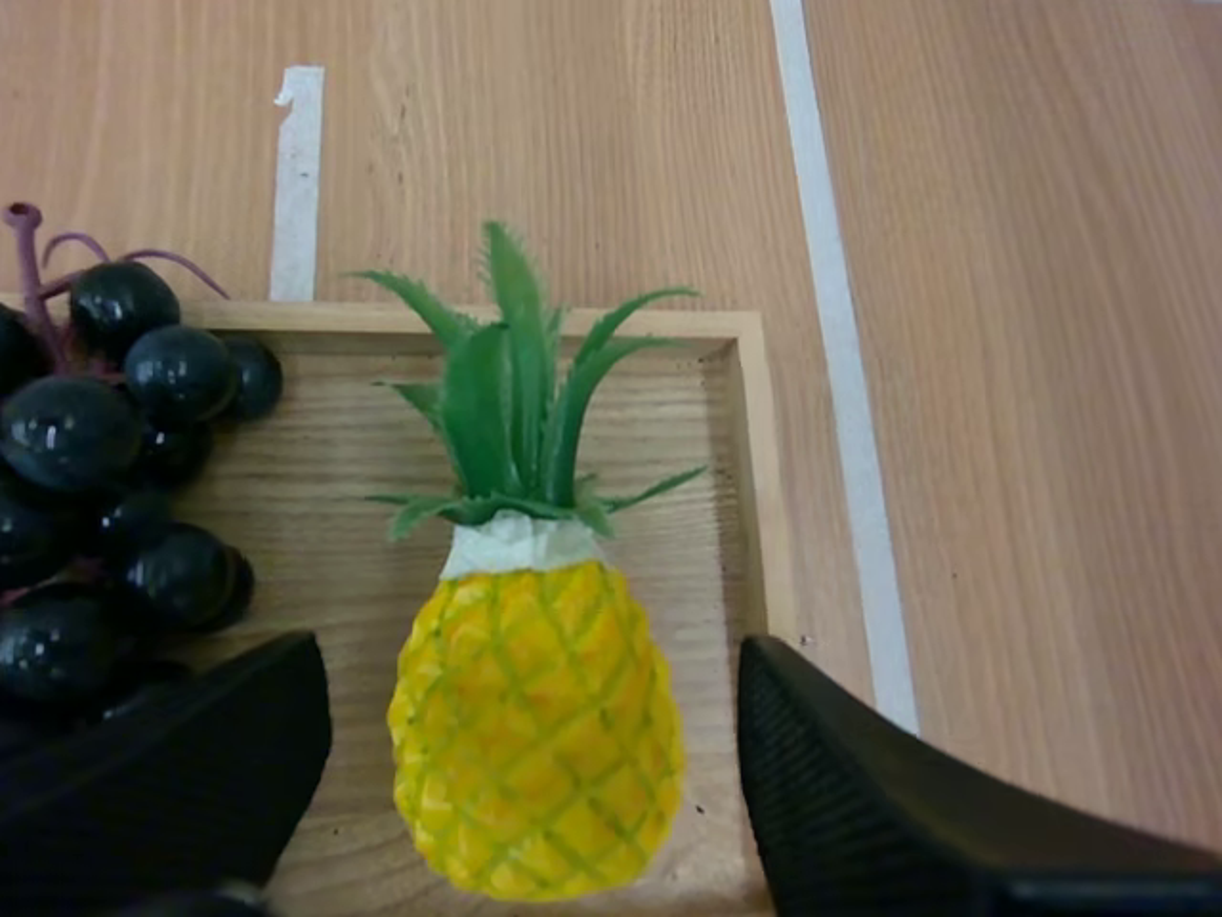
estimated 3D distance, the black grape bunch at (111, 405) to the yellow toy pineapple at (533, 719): 10 cm
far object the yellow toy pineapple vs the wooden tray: the wooden tray
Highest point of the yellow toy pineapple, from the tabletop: 7 cm
